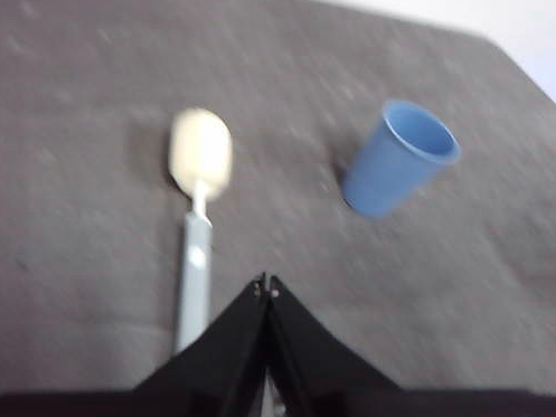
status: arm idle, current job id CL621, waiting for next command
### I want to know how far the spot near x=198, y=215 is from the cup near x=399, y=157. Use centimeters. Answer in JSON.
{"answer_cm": 19.3}

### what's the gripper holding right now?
it doesn't look like it's holding anything.

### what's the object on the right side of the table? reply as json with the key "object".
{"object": "blue cup"}

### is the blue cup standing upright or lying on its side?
it's standing upright.

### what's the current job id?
it's CL621

